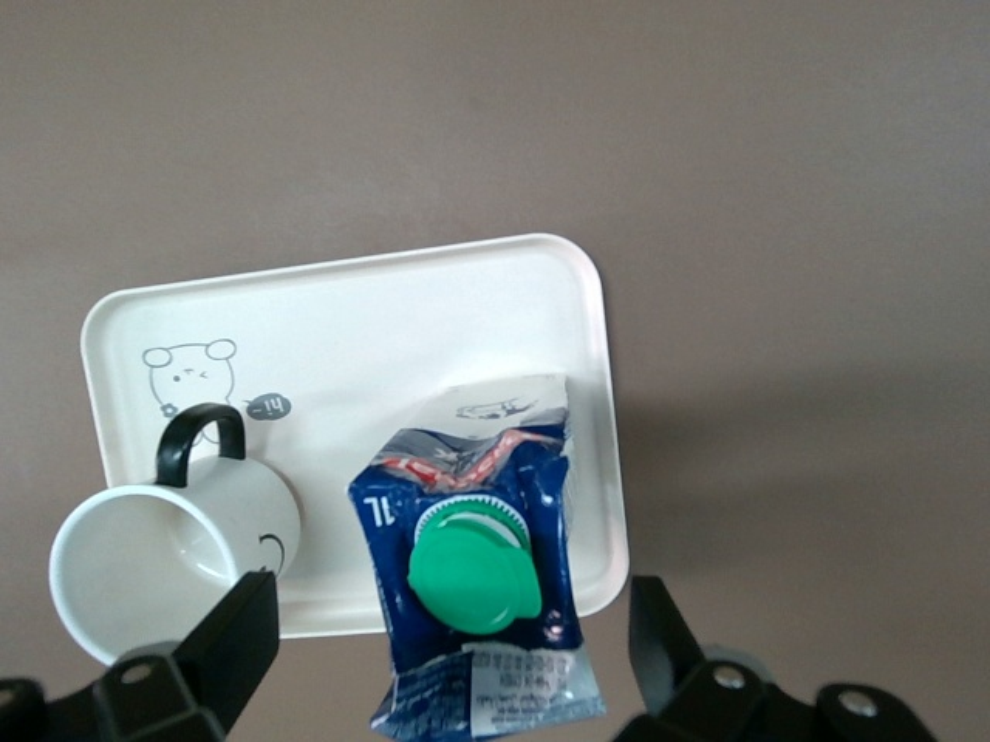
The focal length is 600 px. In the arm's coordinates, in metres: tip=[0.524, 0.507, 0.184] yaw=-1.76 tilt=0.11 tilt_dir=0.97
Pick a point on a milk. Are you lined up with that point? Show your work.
Milk: at (472, 574)
Going straight down, the gripper lands at: (459, 591)
Error right in the image ≈ 0.007 m
Error up in the image ≈ 0.012 m
Image right, in the arm's axes = (cos(yaw), sin(yaw)) = (cos(-1.76), sin(-1.76)) = (-0.188, -0.982)
Image up, in the arm's axes = (-sin(yaw), cos(yaw)) = (0.982, -0.188)
Move = error right × image right + error up × image up = 0.007 × (-0.188, -0.982) + 0.012 × (0.982, -0.188) = (0.010, -0.009) m
Target = tip + move = (0.524, 0.507) + (0.010, -0.009) = (0.534, 0.498) m
Distance to move = √(0.010² + (-0.009)²) = 0.013 m
Lined up (within 0.02 m)? 0.013 < 0.02, so yes
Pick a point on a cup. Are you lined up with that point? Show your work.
Cup: at (157, 558)
Going straight down, the gripper lands at: (459, 591)
Error right in the image ≈ -0.203 m
Error up in the image ≈ -0.058 m (as if seen from straight overhead; perspective puts the point's pixel above the landing spot)
Image right, in the arm's axes = (cos(yaw), sin(yaw)) = (cos(-1.76), sin(-1.76)) = (-0.188, -0.982)
Image up, in the arm's axes = (-sin(yaw), cos(yaw)) = (0.982, -0.188)
Move = error right × image right + error up × image up = -0.203 × (-0.188, -0.982) + (-0.058) × (0.982, -0.188) = (-0.019, 0.210) m
Target = tip + move = (0.524, 0.507) + (-0.019, 0.210) = (0.505, 0.717) m
Distance to move = √((-0.019)² + 0.210²) = 0.211 m
Lined up (within 0.02 m)? 0.211 ≥ 0.02, so no
